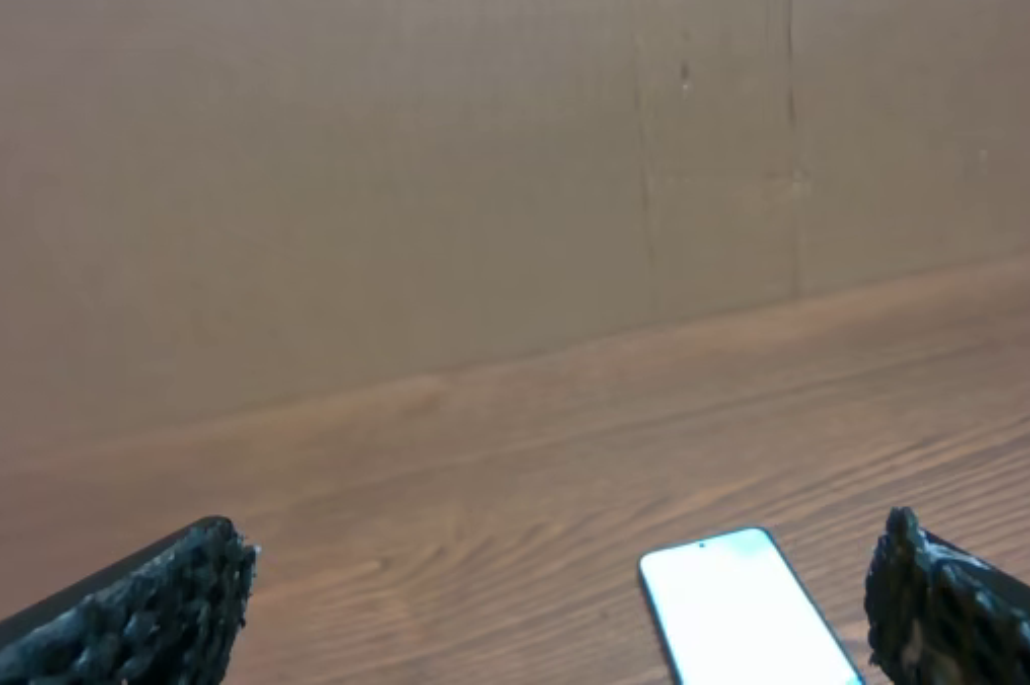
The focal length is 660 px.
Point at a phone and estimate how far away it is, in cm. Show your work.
Position in the image: (749, 635)
Opposite edges: (665, 648), (809, 600)
Size in pixels = √((809 - 665)² + (648 - 600)²) = 152 px
Physical size ≈ 7.4 cm
Distance = focal length × physical size / size in pixels = 660 × 7.4 / 152 = 32.1 cm
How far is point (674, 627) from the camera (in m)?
0.318
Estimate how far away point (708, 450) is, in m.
0.456
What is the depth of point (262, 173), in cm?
55.9
